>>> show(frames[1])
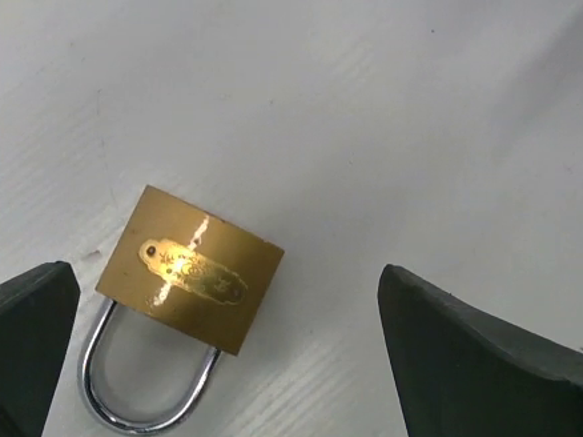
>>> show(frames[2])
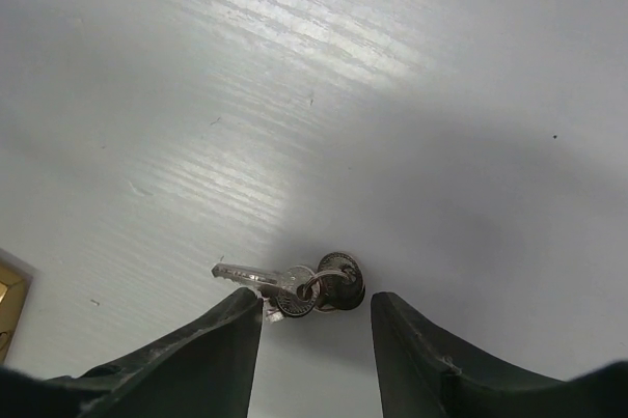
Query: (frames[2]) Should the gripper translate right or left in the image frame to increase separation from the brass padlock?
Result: right
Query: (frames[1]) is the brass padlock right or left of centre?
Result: left
